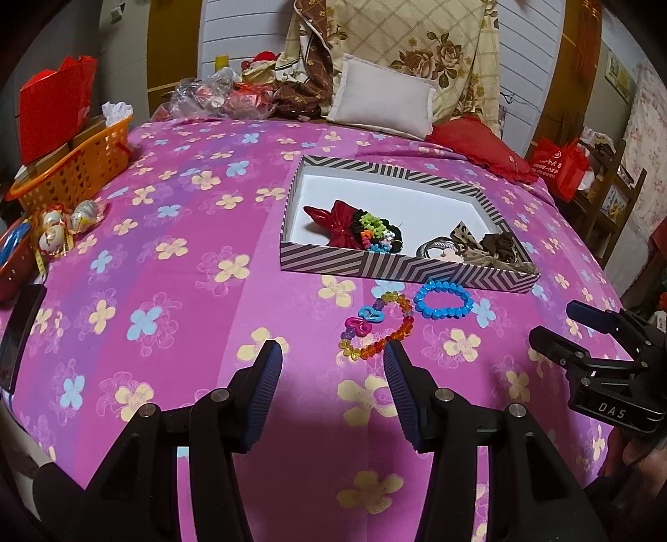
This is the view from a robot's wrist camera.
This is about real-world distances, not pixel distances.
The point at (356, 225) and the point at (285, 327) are 134 mm apart.
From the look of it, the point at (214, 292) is 223 mm from the camera.
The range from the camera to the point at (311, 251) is 229 mm.
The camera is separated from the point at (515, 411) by 61 mm.
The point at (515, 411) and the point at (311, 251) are 199 mm apart.
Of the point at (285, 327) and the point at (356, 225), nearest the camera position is the point at (285, 327).
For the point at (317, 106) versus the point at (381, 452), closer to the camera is the point at (381, 452).
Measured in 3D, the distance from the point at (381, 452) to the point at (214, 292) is 197 mm.
